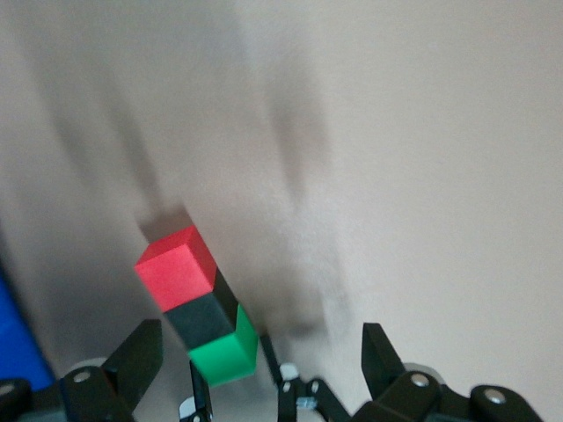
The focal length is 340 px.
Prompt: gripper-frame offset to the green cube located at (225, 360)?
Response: Left by 0.022 m, down by 0.020 m, forward by 0.022 m.

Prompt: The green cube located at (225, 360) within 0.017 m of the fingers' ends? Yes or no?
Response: No.

